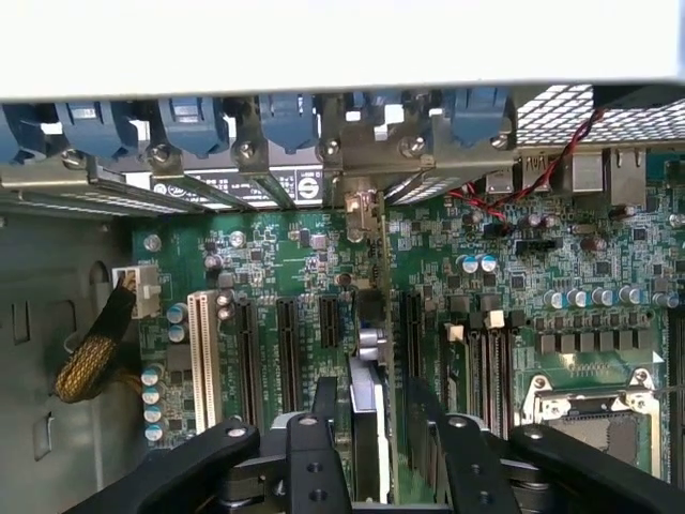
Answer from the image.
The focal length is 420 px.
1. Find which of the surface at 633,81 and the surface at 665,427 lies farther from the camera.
The surface at 665,427.
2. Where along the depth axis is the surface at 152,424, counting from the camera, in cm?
About 20.5 cm.
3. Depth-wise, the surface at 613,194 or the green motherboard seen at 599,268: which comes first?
The surface at 613,194.
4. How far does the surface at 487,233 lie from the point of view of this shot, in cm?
About 21.3 cm.
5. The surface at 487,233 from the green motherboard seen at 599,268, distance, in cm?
About 6.4 cm.
